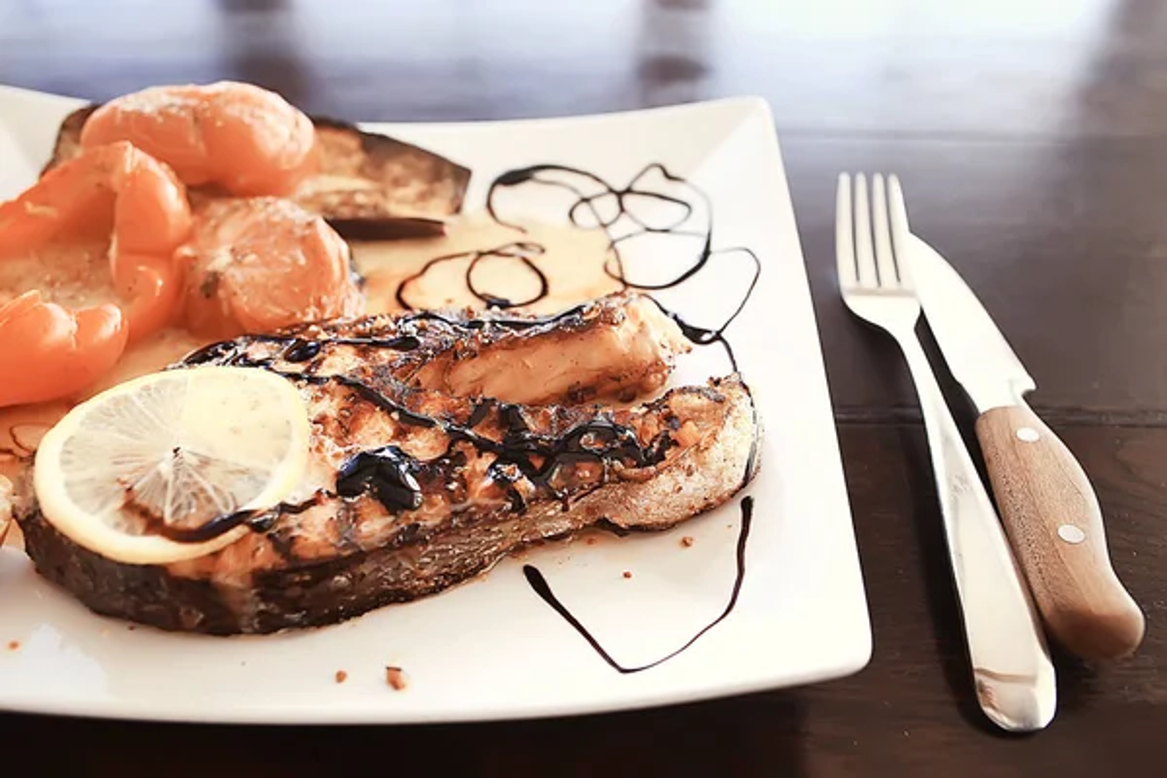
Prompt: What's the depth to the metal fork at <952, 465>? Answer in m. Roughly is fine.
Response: 0.48 metres

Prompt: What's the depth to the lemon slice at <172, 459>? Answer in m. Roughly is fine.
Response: 0.43 metres

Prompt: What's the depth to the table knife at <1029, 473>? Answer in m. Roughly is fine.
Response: 0.47 metres

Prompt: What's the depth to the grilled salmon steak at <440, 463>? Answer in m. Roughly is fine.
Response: 0.45 metres

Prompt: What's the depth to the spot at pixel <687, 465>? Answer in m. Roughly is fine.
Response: 0.46 metres

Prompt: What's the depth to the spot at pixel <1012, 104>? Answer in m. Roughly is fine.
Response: 0.69 metres

